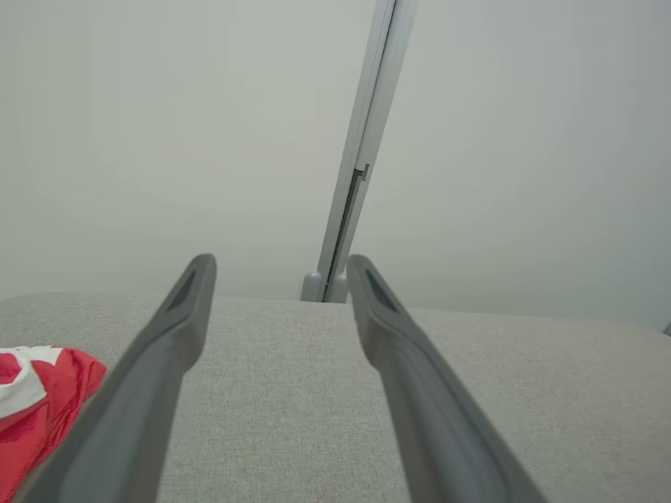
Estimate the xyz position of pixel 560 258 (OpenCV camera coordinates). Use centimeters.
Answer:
(55.1, 1.8, 90.6)

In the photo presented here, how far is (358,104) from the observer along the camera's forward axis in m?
0.645

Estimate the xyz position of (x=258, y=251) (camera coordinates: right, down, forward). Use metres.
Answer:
(-0.170, 0.002, 0.752)

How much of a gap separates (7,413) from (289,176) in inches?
22.20

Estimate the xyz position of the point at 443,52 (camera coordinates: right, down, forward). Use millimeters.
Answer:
(194, -359, 629)

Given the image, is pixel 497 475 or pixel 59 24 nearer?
pixel 497 475

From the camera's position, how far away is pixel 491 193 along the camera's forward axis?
0.786 metres

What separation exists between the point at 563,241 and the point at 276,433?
85.3 cm

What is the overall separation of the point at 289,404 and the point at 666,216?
41.20 inches

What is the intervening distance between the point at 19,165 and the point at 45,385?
1.867 feet

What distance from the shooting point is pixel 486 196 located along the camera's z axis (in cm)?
78.7

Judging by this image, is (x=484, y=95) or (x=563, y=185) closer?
(x=484, y=95)

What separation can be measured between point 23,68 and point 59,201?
0.244 meters

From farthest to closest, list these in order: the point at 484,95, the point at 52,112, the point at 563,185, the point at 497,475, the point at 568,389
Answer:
the point at 563,185
the point at 484,95
the point at 52,112
the point at 568,389
the point at 497,475

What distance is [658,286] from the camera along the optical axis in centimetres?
101.1

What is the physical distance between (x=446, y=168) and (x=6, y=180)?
0.880 m

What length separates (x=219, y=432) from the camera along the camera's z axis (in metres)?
0.286

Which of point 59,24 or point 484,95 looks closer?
point 59,24

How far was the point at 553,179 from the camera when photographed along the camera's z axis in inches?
31.30

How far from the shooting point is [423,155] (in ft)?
2.355

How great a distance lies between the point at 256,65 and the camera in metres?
0.576

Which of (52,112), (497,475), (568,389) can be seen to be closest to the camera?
(497,475)

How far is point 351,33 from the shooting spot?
0.583 meters
